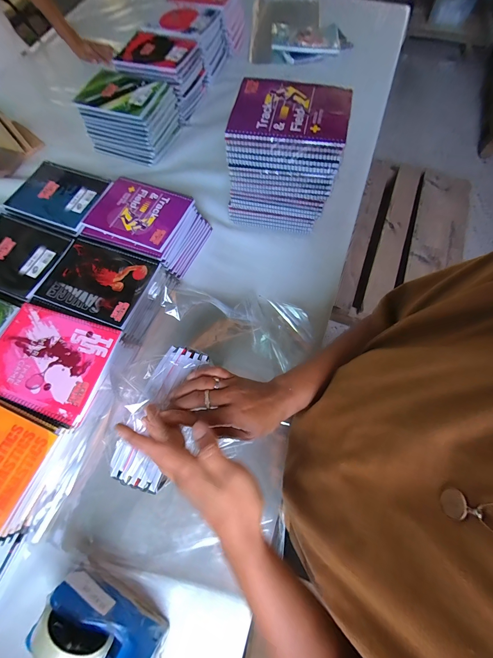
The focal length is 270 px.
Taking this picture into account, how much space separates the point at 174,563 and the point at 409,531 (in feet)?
1.279

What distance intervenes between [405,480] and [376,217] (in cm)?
151.2

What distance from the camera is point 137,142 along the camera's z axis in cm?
69.2

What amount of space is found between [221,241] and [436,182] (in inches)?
61.04

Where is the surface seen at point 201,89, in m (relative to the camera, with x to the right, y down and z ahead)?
(-0.138, -0.735, 0.822)

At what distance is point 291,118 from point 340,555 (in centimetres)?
57.7

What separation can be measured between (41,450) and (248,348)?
0.375 m

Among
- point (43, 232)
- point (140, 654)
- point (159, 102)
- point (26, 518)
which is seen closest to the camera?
point (140, 654)

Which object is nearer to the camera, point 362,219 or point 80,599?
point 80,599

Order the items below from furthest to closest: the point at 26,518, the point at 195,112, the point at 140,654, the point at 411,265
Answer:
1. the point at 411,265
2. the point at 195,112
3. the point at 26,518
4. the point at 140,654

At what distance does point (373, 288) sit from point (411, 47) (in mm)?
1976

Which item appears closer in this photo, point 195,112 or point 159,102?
point 159,102

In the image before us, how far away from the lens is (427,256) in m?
1.285

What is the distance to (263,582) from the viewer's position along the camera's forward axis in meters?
0.223

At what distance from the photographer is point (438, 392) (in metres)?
0.194

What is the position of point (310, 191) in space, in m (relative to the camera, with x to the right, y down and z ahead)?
(0.123, -0.263, 0.512)

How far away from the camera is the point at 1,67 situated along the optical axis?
2.943 ft

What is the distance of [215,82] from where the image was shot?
858mm

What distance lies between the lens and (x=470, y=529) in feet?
0.497

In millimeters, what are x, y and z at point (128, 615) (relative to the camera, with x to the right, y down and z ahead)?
(-162, 393, 367)

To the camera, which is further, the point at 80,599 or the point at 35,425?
the point at 35,425

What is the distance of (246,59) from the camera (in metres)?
0.907

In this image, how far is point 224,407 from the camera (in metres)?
0.290
